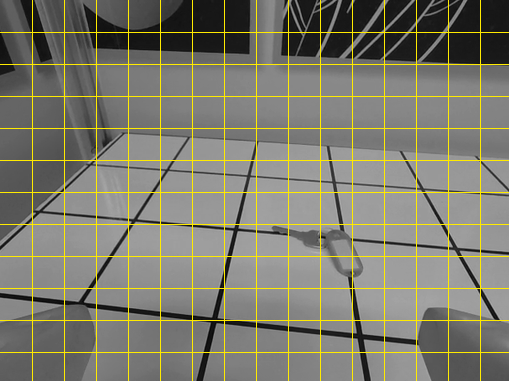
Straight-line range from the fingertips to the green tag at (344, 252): 20.2 cm.
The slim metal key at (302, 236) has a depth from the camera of 30.2 cm.
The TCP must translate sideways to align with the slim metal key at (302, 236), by 4.4 cm right.
